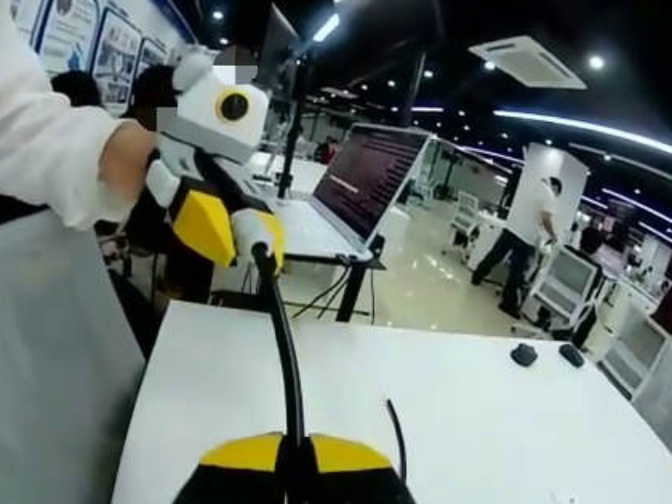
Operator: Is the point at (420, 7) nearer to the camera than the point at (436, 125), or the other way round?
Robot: the point at (420, 7)
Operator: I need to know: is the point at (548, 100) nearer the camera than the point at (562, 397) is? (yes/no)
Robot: no
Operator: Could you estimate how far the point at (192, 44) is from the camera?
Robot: 12.9 ft
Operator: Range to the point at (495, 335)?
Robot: 8.8 ft
